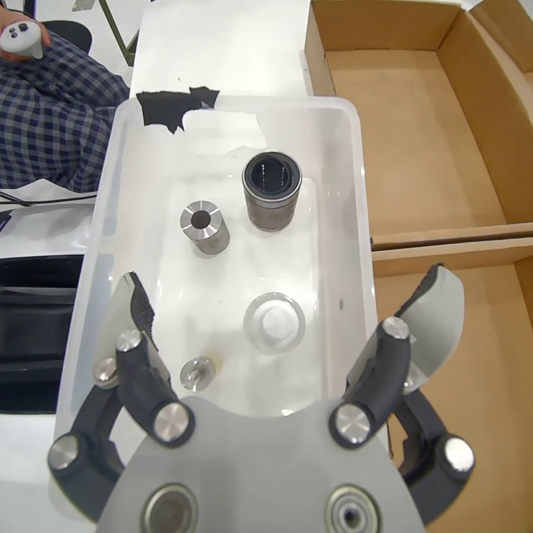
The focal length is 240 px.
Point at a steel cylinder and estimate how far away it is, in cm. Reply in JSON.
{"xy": [203, 227], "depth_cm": 21.4}
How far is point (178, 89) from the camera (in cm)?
31.5
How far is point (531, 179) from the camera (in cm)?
23.8
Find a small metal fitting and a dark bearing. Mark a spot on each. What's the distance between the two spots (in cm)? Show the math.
Small metal fitting: pixel (199, 374), depth ~ 18.8 cm
Dark bearing: pixel (272, 194), depth ~ 20.0 cm
Difference across the image ~ 15.5 cm
Depth difference = 20.0 - 18.8 = 1.2 cm
Total distance = sqrt(difference across the image**2 + depth difference**2) = sqrt(15.5**2 + 1.2**2) = 15.5 cm
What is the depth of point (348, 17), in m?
0.290
